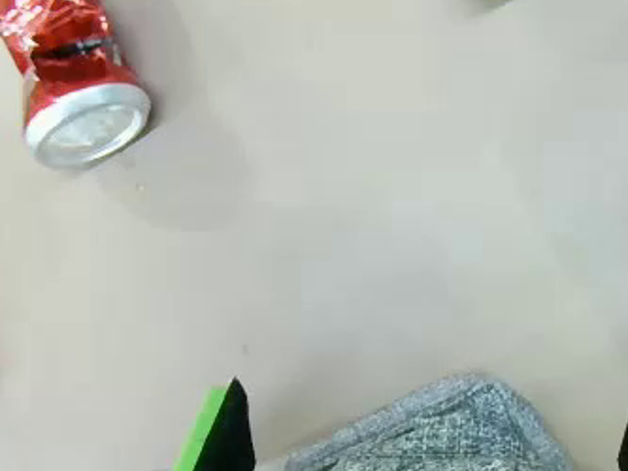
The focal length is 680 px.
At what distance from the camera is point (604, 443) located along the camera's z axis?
8.61 inches

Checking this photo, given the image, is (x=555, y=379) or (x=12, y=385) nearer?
(x=555, y=379)

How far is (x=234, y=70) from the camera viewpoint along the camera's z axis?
0.269 m

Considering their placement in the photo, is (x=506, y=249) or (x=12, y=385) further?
(x=12, y=385)

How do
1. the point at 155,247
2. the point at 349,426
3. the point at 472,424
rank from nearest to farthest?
the point at 472,424 → the point at 349,426 → the point at 155,247

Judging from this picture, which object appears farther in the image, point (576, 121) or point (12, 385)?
point (12, 385)

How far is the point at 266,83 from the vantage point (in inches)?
10.40

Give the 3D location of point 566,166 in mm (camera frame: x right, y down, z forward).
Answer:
(89, -25, 231)

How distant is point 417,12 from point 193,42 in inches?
3.67

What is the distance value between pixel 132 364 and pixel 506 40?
7.61 inches

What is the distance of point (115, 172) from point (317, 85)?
3.63 inches

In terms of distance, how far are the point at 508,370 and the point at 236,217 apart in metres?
0.116

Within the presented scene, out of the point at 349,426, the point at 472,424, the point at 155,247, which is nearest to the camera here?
the point at 472,424

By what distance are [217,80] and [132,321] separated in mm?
103

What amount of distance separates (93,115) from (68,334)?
95 millimetres

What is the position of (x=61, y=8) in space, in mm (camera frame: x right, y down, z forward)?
(-101, -88, 247)

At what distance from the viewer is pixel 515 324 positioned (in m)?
0.231

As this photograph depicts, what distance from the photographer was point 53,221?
28.6 centimetres

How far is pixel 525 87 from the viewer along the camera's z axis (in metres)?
0.237

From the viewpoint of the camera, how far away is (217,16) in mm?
273

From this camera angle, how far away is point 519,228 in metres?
0.234

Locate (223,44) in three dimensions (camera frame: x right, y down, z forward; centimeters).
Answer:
(-3.8, -7.8, 27.1)

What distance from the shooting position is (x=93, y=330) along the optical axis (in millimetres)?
276
